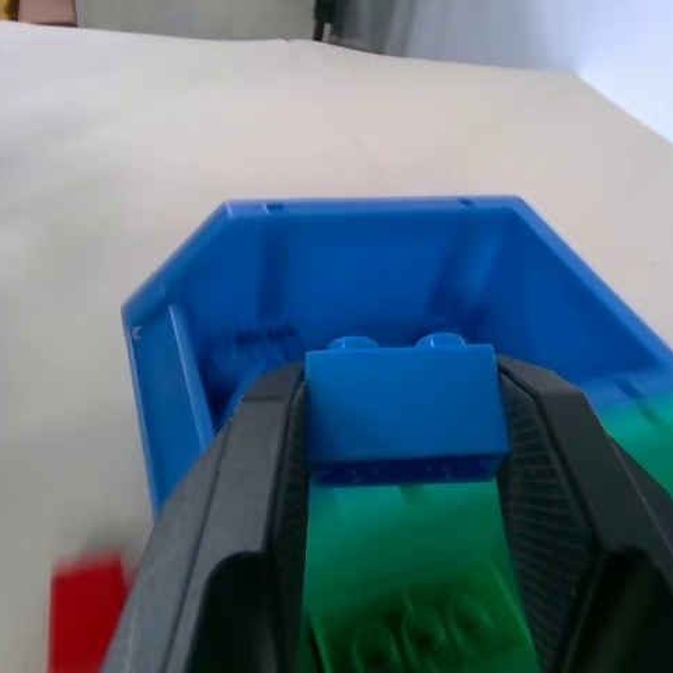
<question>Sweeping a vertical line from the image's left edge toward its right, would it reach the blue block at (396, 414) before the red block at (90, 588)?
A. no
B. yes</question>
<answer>A</answer>
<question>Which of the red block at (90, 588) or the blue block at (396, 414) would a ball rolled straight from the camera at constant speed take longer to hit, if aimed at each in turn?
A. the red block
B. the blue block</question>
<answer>A</answer>
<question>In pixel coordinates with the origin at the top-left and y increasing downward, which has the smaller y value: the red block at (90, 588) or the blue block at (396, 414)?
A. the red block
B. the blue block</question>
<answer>B</answer>
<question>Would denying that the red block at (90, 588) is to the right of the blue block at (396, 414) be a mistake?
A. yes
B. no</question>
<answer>B</answer>
